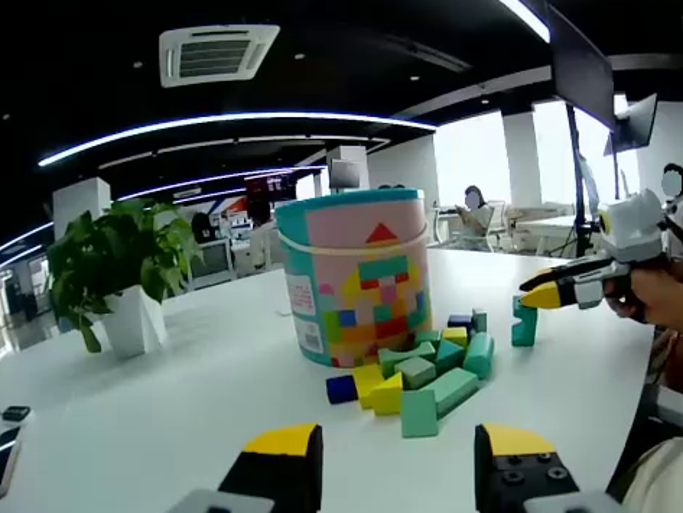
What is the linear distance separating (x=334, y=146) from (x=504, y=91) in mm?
3746

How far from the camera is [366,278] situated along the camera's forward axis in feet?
1.08

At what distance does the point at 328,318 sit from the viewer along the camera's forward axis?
13.58 inches

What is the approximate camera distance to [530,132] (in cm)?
400.1

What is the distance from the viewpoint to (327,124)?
5579mm

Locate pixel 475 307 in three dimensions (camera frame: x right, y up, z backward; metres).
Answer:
(0.230, -0.084, -0.482)

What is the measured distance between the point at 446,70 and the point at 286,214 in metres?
4.40

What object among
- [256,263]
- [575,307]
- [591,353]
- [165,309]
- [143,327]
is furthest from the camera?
[256,263]

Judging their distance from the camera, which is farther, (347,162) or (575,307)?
(347,162)

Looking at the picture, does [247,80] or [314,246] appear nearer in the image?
[314,246]

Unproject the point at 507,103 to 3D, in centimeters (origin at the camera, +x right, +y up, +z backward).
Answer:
(268.0, 275.4, -420.0)

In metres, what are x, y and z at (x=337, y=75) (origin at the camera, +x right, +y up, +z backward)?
(-0.156, 2.452, -3.622)

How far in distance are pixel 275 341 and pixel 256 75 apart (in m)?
3.74

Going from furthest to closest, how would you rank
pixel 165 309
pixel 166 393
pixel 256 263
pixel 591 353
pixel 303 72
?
pixel 303 72, pixel 256 263, pixel 165 309, pixel 166 393, pixel 591 353

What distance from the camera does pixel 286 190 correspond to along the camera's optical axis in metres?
3.60

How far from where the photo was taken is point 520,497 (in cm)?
4.8

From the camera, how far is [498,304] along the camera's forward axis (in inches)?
18.72

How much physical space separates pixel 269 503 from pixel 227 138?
5826mm

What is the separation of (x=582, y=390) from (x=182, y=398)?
1.491 feet

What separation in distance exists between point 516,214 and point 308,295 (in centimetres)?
475.9

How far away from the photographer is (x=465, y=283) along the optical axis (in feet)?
2.07

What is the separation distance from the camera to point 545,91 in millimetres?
3564

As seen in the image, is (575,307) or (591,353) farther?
(575,307)
